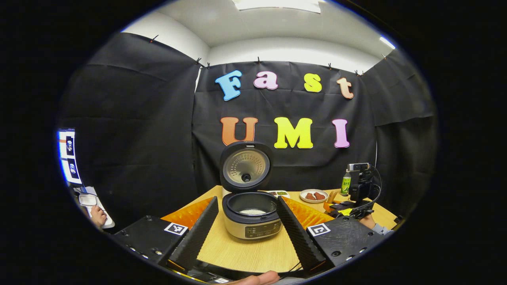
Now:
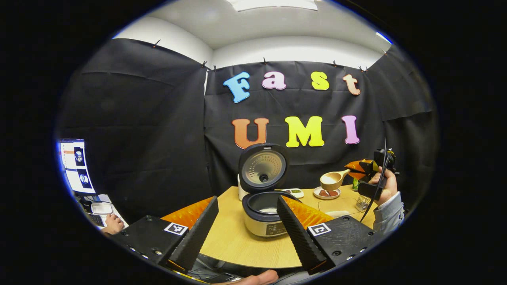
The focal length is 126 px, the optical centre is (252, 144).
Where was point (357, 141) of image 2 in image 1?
[347, 145]
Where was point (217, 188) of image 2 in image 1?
[202, 186]
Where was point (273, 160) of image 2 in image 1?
[256, 159]
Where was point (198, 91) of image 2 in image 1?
[189, 87]
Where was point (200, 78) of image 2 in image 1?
[193, 74]
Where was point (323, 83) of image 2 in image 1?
[316, 85]
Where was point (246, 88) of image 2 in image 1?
[237, 86]
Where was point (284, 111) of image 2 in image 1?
[274, 112]
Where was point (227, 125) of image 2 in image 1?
[216, 122]
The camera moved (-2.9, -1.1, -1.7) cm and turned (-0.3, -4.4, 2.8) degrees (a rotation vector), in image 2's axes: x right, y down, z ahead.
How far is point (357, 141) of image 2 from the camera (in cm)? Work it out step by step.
Same point in image 1: (347, 145)
Lens distortion: too large to triangulate
Depth by eye ≈ 87.4 cm
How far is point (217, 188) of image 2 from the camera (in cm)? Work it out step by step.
Same point in image 1: (202, 186)
Lens distortion: too large to triangulate
Depth by eye ≈ 109.2 cm
